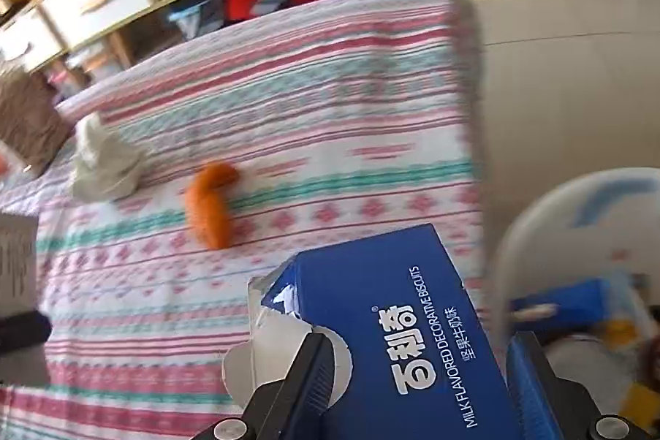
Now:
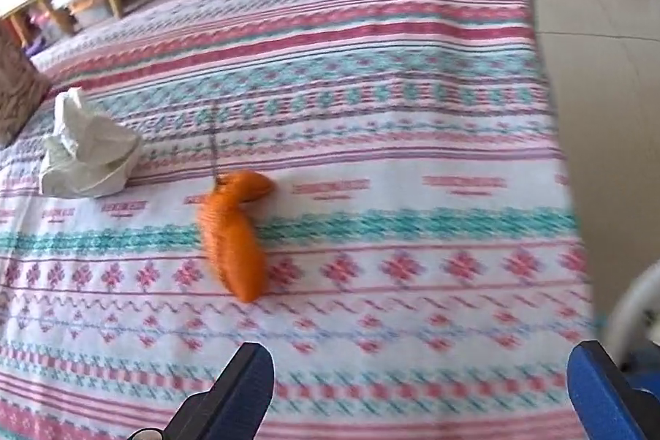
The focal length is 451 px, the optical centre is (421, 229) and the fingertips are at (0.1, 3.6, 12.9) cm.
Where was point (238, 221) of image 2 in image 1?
[212, 196]
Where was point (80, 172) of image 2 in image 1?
[99, 179]
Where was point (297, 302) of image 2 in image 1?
[253, 247]
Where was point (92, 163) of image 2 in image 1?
[108, 171]
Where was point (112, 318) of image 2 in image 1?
[124, 281]
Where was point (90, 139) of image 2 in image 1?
[106, 152]
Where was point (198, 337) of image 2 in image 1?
[184, 283]
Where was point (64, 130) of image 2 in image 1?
[86, 147]
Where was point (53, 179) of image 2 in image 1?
[78, 187]
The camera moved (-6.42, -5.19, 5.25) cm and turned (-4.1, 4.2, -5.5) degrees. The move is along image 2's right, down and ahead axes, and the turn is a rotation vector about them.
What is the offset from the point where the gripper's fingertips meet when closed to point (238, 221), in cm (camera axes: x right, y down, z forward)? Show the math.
Same point in image 1: (212, 196)
Lens distortion: too large to triangulate
Depth by eye ≈ 20.2 cm
Right of the camera ≈ -8.7 cm
Down from the camera ≈ -0.4 cm
Offset = (right, down, depth) - fingertips = (-8.7, -0.4, 20.2) - (0.1, 3.6, 12.9) = (-8.8, -4.0, 7.3) cm
Is that point where the fingertips would close? no
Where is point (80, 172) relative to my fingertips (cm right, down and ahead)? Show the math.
Same point in image 1: (99, 179)
Lens distortion: too large to triangulate
Depth by eye ≈ 22.1 cm
Right of the camera ≈ -21.4 cm
Down from the camera ≈ -3.6 cm
Offset = (right, down, depth) - fingertips = (-21.4, -3.6, 22.1) - (0.1, 3.6, 12.9) = (-21.5, -7.2, 9.2) cm
Is that point where the fingertips would close? no
